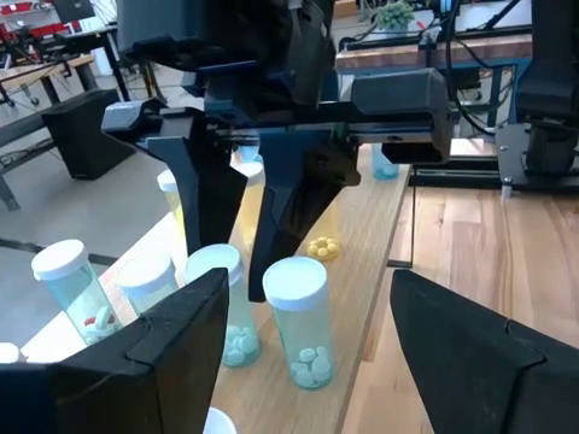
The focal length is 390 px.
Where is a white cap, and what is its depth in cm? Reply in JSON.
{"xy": [294, 276], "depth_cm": 15.8}
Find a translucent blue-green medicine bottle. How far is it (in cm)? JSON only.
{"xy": [220, 254], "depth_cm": 17.9}
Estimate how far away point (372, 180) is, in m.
0.338
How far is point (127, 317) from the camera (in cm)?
24.1
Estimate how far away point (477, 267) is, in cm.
43.0
